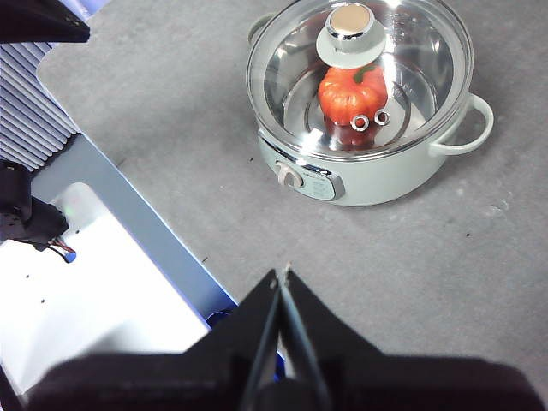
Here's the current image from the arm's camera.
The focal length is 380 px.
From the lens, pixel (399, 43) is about 18 in away.
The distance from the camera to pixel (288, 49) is 19 in.
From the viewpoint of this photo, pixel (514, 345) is 16 in away.
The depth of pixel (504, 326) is 16 in.
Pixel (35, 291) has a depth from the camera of 21 in.
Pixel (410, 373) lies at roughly 2 in from the camera.
